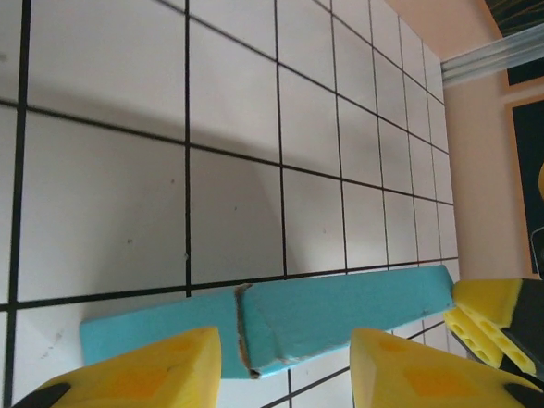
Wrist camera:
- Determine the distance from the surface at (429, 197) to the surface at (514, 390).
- About 0.589 m apart.
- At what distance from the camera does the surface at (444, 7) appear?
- It's 0.576 m away.
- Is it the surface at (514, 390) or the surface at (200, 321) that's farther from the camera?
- The surface at (200, 321), by depth.
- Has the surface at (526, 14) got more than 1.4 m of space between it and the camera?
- No
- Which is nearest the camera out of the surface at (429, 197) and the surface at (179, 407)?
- It's the surface at (179, 407).
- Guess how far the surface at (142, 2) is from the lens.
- About 0.249 m.
